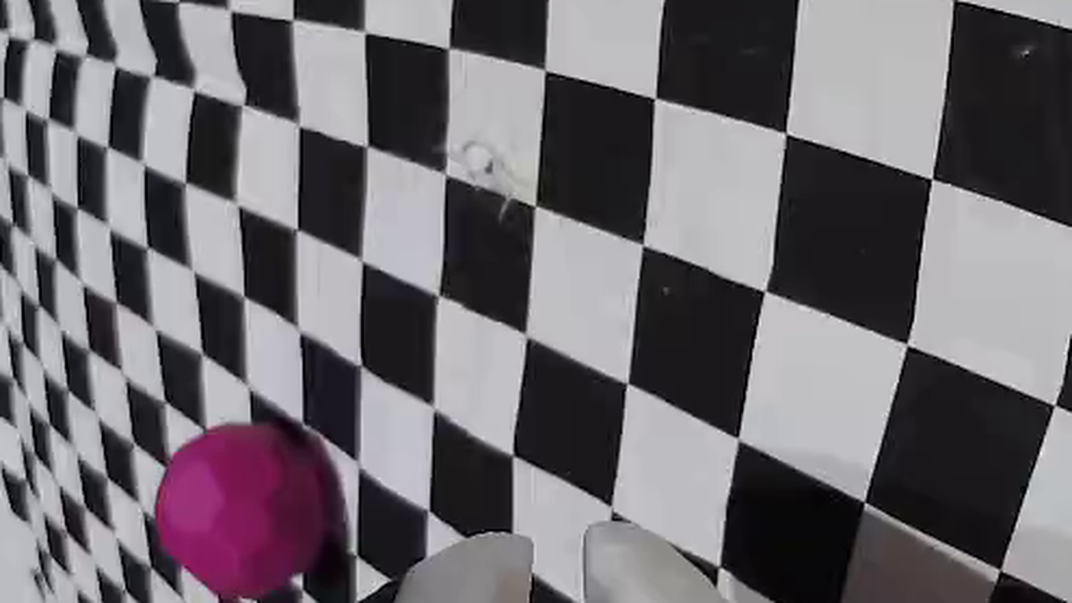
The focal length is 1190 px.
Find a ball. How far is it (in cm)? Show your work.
Location: (243, 506)
Edges: (238, 424), (261, 598)
Apparent size = √((261 − 238)² + (598 − 424)²) = 176 px
Physical size ≈ 3.3 cm
Depth = focal length × physical size / apparent size = 1190 × 3.3 / 176 = 22.3 cm
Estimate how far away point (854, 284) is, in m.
0.13
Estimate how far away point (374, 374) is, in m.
0.21
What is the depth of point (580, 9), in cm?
15.3
